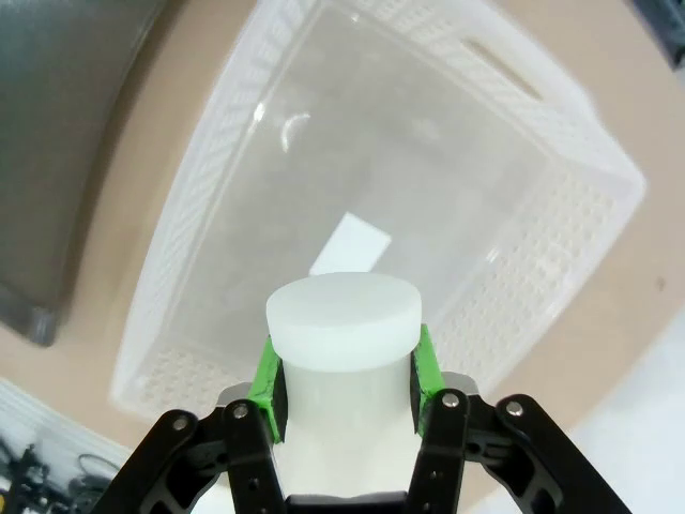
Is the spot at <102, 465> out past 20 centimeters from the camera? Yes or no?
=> yes
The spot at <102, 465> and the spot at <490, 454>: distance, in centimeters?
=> approximately 78.7 centimeters
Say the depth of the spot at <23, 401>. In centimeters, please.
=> approximately 48.8 centimeters
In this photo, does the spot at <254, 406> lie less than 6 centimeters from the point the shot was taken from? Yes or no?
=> no
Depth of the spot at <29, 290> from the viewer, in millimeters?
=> approximately 254 millimeters
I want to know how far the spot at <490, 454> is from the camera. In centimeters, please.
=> approximately 9.8 centimeters
